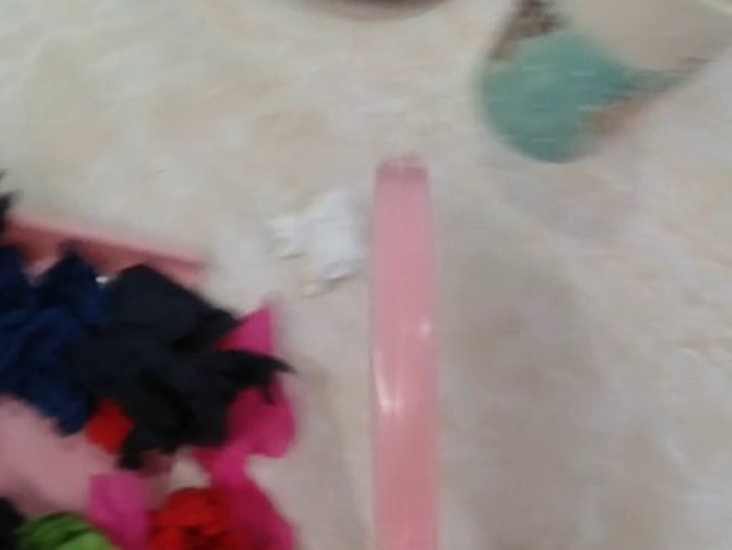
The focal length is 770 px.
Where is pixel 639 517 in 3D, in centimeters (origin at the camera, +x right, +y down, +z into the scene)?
(12.3, 10.9, 32.2)

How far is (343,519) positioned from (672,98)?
0.995 feet

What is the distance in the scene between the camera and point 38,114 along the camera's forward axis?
305mm

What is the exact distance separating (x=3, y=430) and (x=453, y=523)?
174 millimetres

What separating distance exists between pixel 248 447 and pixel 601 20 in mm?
209

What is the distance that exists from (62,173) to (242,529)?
0.519 feet

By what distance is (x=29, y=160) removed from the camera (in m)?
0.297

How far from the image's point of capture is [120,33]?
32.9 centimetres

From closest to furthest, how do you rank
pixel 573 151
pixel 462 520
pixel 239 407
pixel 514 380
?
1. pixel 239 407
2. pixel 462 520
3. pixel 514 380
4. pixel 573 151

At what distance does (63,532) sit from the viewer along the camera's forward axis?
0.227 metres

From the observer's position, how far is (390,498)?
107mm

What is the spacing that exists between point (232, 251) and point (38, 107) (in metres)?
0.103

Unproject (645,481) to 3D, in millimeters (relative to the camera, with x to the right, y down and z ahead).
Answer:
(128, 94, 329)

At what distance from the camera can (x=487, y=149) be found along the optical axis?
1.200ft

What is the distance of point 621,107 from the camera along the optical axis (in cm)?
31.8

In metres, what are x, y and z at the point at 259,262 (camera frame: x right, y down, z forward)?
(-0.043, -0.005, 0.311)

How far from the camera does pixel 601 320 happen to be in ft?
1.153

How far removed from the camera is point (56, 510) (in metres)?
0.250

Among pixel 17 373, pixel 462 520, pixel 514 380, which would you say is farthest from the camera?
pixel 514 380

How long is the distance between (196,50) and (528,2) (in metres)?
0.148

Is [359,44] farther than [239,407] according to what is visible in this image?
Yes

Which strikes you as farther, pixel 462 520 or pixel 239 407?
pixel 462 520

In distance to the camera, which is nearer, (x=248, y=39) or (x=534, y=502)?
(x=534, y=502)
